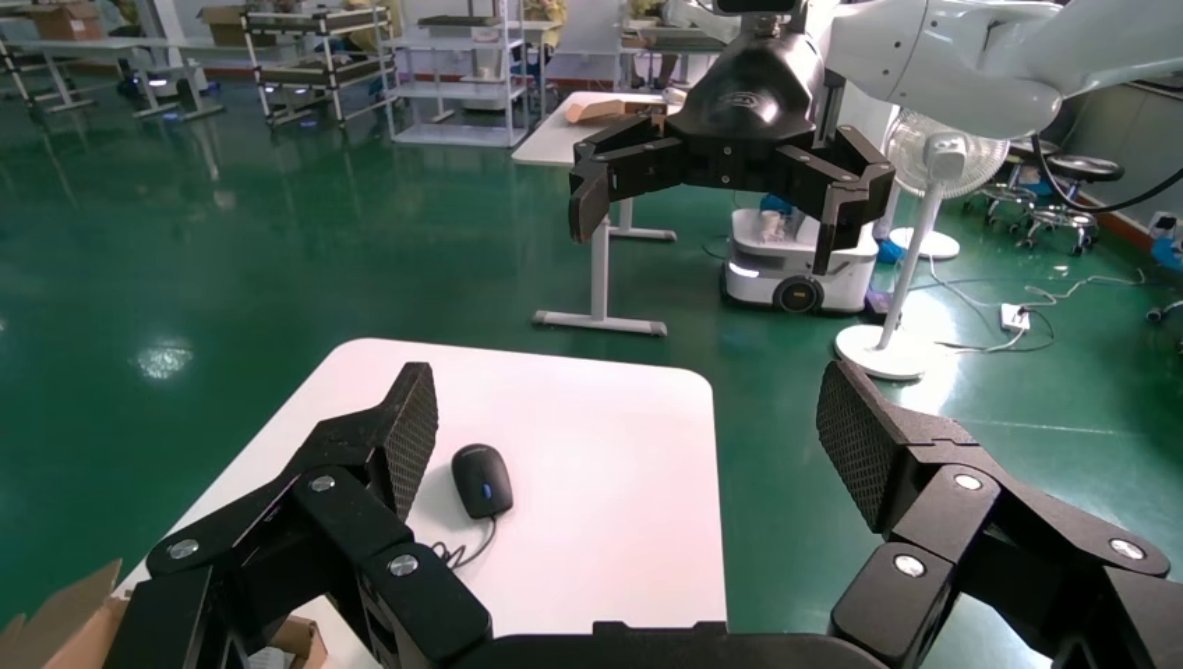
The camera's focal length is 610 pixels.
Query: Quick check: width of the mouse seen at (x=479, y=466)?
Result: I'd estimate 6 cm.
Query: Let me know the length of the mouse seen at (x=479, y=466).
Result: 8 cm, roughly.
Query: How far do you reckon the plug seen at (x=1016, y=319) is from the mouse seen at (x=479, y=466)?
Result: Best guess: 235 cm.
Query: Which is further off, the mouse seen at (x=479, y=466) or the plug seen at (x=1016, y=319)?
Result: The plug sits farther back.
